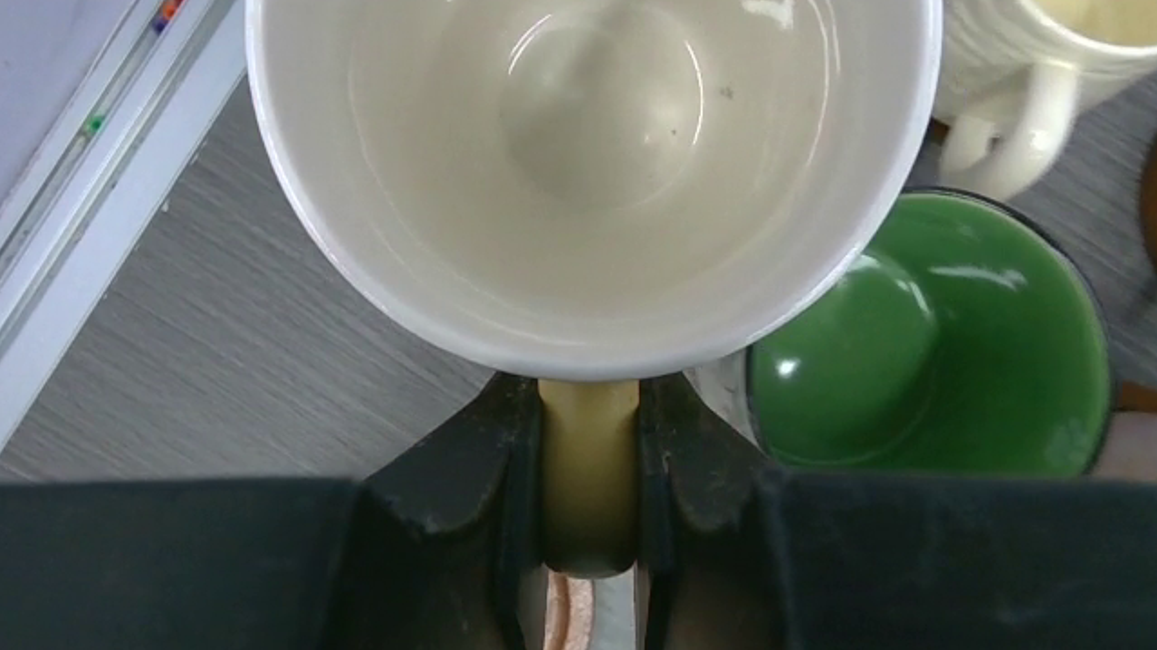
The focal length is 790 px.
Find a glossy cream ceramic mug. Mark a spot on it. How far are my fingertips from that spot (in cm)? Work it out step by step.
Where the fingertips would meet: pixel (587, 361), depth ≈ 14.9 cm
Glossy cream ceramic mug: pixel (598, 26), depth ≈ 13.3 cm
Forward = object depth - fingertip depth = 13.3 - 14.9 = -1.6 cm
Right of the fingertips ≈ 0.2 cm
Down from the fingertips ≈ -5.9 cm
Distance = √(forward² + right² + down²) = √((-1.6)² + 0.2² + (-5.9)²) = 6.1 cm
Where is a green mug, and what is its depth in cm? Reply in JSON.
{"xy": [935, 372], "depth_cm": 30.3}
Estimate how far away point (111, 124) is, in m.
0.35
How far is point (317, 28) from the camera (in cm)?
9.9
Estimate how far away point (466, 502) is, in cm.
7.5
